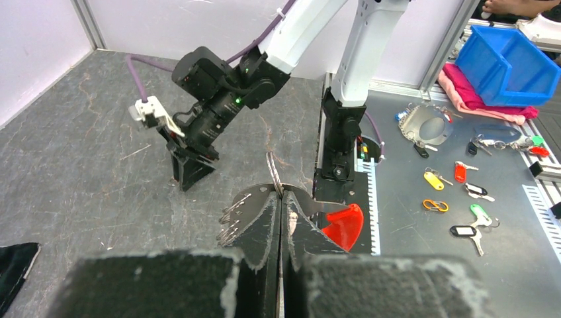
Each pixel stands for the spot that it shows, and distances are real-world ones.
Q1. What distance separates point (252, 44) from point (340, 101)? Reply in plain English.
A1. Roughly 191 mm.

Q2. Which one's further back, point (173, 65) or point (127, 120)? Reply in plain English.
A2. Point (173, 65) is deeper.

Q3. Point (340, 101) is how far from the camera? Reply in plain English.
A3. Around 531 mm.

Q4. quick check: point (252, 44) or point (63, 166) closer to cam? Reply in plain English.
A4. Point (252, 44) is closer to the camera.

